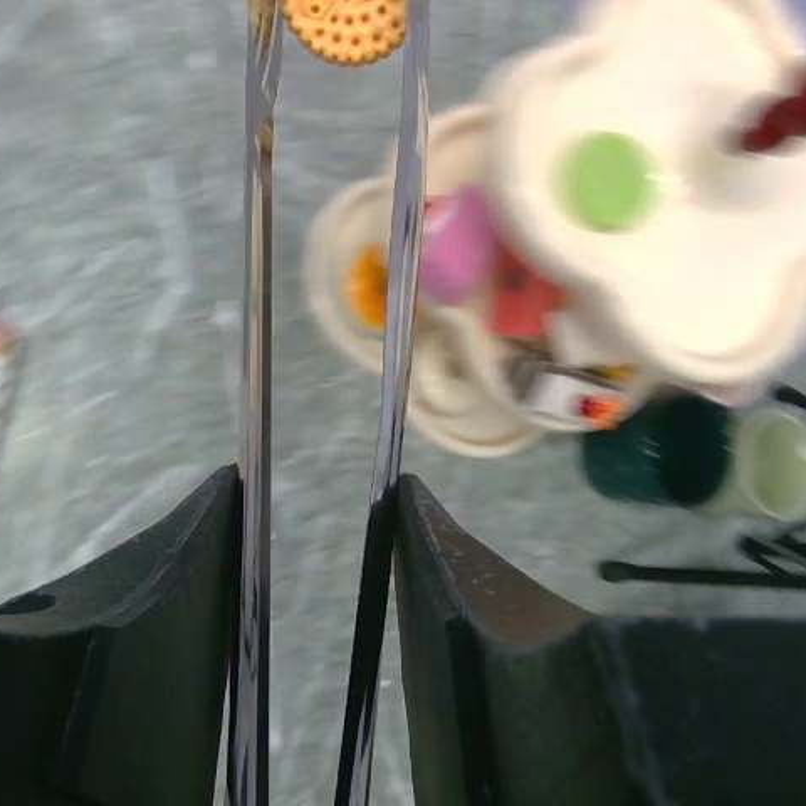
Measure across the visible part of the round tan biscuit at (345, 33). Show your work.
Physical size ≈ 2.7 cm
Endpoints: (294, 33), (403, 33)
Apparent size = 403 - 294 = 109 px
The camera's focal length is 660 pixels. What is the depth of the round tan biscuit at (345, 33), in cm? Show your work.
Depth = focal length × physical size / apparent size = 660 × 2.7 / 109 = 16.3 cm
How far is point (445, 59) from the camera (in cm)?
56.3
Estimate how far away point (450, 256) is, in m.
0.35
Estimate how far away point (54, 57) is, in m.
0.46
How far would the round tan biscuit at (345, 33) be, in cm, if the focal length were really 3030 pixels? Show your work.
Depth = focal length × physical size / apparent size = 3030 × 2.7 / 109 = 75.1 cm
